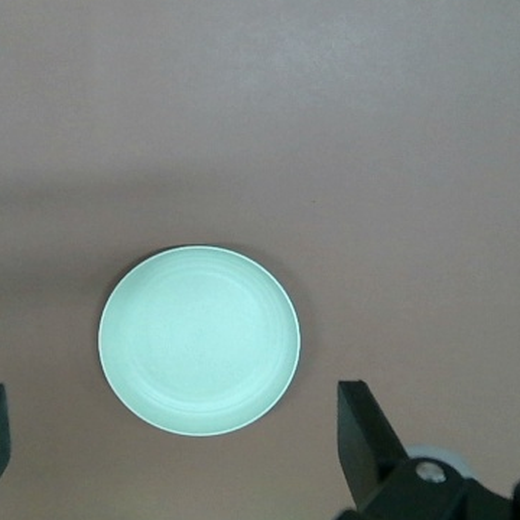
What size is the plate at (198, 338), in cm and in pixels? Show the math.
Actual size: about 22.6 cm
Edge pixels: (98, 340), (299, 340)
Size in pixels = 299 - 98 = 201 px
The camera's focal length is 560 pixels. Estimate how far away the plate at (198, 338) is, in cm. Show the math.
Distance from the camera = focal length * actual size / size in pixels = 560 * 22.6 / 201 = 63.0 cm
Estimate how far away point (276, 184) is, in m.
0.615
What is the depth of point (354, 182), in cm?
61.3
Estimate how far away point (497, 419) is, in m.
0.656
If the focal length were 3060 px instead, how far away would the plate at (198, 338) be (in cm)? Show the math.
Distance from the camera = focal length * actual size / size in pixels = 3060 * 22.6 / 201 = 344.1 cm
